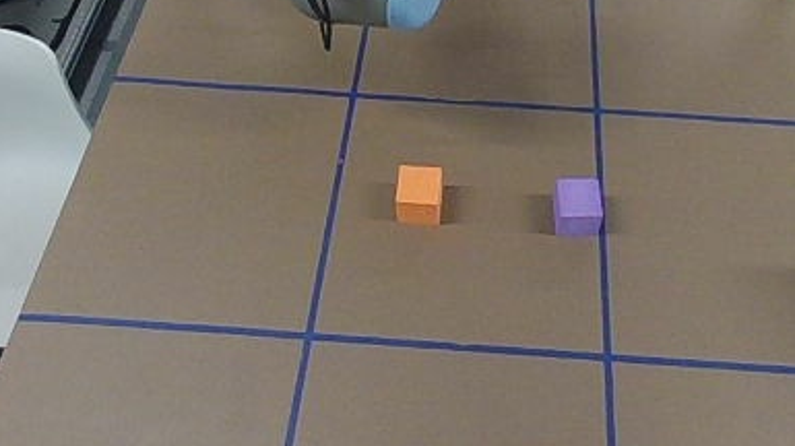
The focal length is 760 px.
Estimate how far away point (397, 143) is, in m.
1.194
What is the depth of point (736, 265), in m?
1.081
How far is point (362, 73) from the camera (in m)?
1.274
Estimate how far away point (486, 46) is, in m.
1.306
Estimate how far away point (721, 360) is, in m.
1.001
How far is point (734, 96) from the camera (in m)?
1.252
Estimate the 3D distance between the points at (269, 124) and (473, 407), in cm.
54.0
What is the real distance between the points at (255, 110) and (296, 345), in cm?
39.9
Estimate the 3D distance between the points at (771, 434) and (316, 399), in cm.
56.9
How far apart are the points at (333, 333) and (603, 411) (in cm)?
36.5
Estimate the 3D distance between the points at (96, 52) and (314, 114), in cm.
147.9
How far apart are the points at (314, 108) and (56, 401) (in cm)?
53.8
